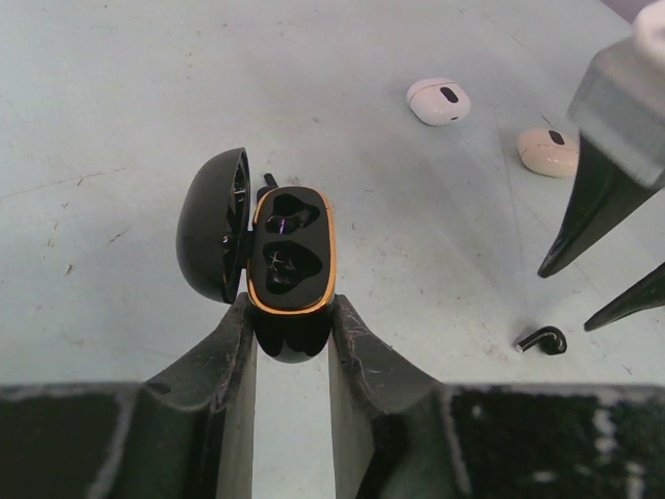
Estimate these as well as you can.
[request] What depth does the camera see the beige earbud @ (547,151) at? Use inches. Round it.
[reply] 15 in
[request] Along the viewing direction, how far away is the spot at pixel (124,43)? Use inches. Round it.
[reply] 14 in
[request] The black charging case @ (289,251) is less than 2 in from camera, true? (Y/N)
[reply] N
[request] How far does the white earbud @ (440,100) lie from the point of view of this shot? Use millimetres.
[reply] 378 mm
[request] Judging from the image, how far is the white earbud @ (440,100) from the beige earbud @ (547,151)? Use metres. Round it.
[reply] 0.10 m
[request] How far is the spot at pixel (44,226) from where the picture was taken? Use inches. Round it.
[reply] 10 in
